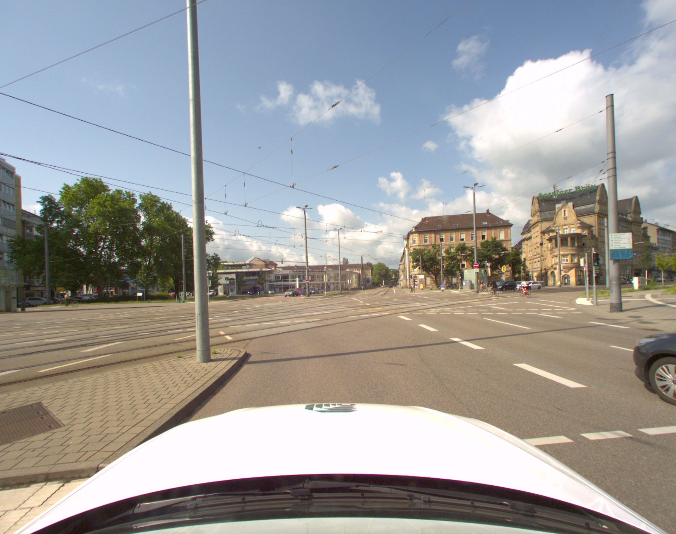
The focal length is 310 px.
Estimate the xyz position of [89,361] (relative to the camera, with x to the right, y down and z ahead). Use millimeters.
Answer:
(-5636, 2116, 6657)

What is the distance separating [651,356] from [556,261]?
292ft

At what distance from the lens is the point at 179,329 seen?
12.5 m

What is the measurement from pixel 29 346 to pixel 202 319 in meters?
7.53

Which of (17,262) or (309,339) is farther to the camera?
(17,262)

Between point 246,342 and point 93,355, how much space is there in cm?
374

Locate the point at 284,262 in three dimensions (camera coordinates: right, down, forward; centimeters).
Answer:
(-864, -64, 4883)

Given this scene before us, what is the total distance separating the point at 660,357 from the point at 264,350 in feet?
22.9

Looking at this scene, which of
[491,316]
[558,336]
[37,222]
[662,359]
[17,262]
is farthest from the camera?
[37,222]

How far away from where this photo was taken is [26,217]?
57724 mm

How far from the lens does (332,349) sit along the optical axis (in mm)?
7753

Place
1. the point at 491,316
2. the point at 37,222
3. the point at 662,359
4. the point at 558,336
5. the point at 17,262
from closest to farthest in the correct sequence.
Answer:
the point at 662,359 < the point at 558,336 < the point at 491,316 < the point at 17,262 < the point at 37,222

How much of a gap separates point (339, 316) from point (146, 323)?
32.0ft

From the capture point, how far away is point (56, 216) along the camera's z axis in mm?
47058

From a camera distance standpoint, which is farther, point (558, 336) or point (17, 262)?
point (17, 262)

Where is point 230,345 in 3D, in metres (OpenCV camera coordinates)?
(-2.70, 1.96, 7.51)

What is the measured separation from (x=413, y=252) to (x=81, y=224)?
64704 mm

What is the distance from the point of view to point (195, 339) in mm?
9619

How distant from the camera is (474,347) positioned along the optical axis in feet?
25.8

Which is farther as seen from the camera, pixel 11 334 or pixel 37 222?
pixel 37 222

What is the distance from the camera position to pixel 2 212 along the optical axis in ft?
152

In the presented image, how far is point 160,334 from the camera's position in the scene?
11.0m

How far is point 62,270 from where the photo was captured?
43.6 metres
